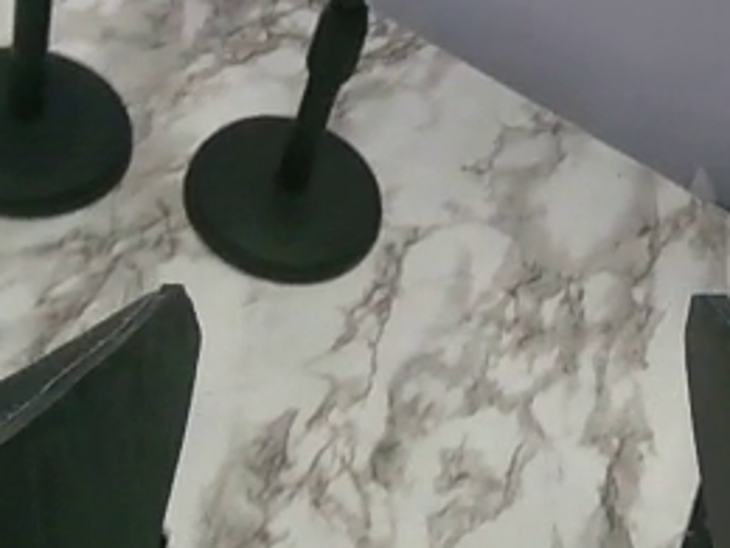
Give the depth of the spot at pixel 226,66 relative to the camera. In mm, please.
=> 677 millimeters
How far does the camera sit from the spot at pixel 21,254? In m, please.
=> 0.565 meters
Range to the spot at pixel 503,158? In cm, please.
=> 69.6 centimeters
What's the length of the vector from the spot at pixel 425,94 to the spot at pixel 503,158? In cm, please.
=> 6.7 centimeters
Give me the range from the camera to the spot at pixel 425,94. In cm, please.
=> 71.1 centimeters
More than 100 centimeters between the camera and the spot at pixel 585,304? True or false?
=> False
